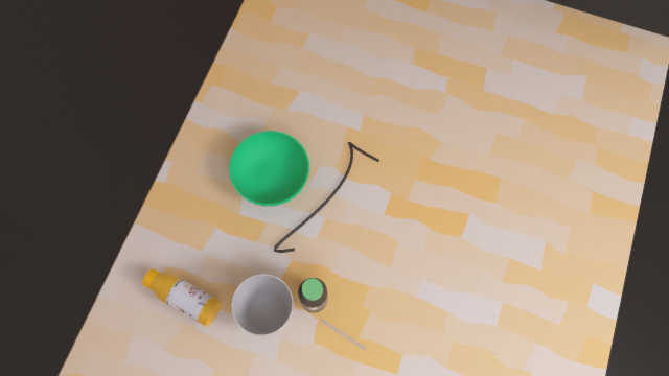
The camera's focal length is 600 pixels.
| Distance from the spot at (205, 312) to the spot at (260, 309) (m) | 0.089 |
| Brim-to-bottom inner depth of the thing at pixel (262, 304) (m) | 0.085 |
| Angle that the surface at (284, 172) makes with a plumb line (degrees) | 89 |
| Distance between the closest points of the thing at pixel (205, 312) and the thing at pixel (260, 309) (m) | 0.034 |
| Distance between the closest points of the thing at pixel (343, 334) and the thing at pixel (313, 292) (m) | 0.013 |
